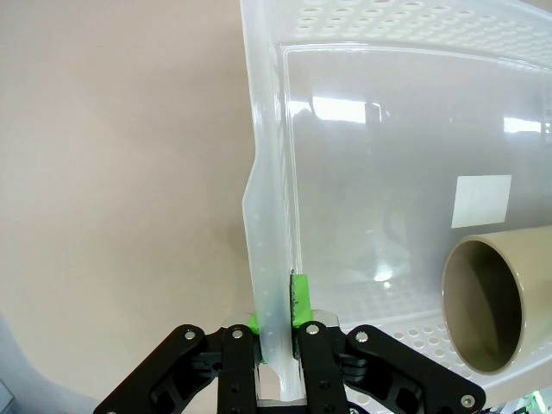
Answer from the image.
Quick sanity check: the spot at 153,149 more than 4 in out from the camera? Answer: Yes.
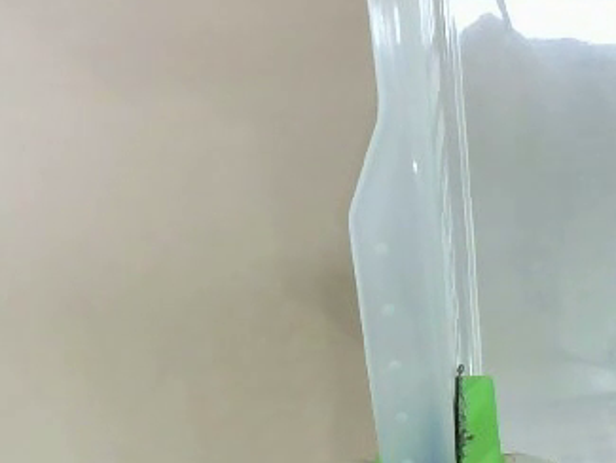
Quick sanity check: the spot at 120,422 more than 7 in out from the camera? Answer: Yes.
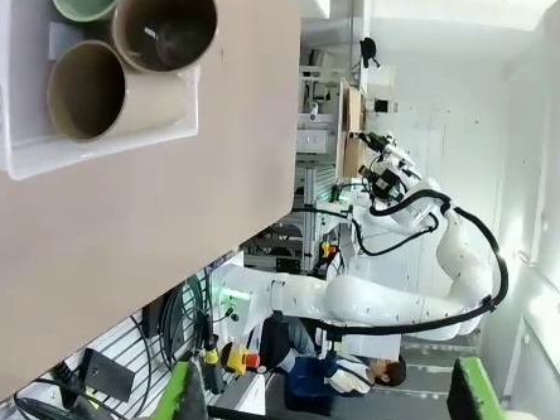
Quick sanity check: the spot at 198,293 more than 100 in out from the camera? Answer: No.
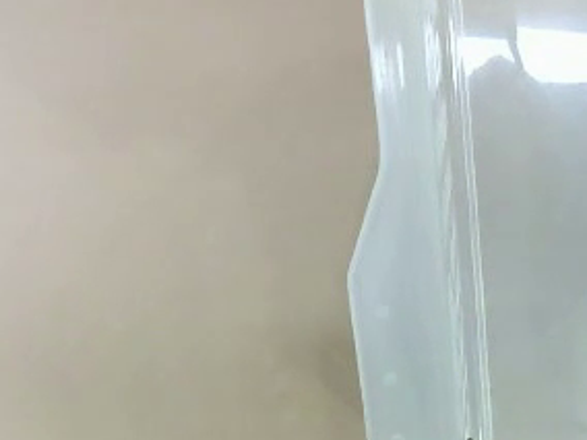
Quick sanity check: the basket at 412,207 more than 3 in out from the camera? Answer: Yes.
